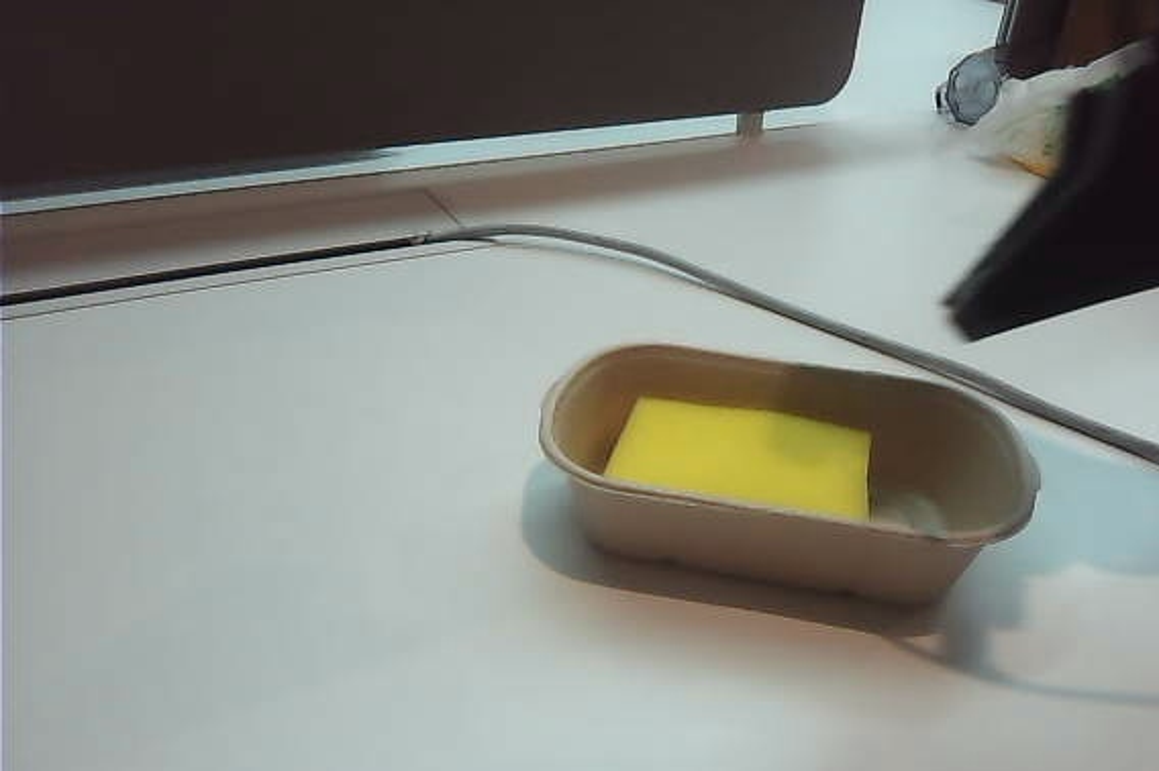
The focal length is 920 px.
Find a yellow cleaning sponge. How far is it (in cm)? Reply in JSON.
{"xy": [737, 453], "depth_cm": 37.4}
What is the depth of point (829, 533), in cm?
32.8
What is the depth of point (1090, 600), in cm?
36.6
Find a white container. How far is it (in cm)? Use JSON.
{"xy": [953, 474], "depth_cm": 39.3}
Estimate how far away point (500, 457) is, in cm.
41.5
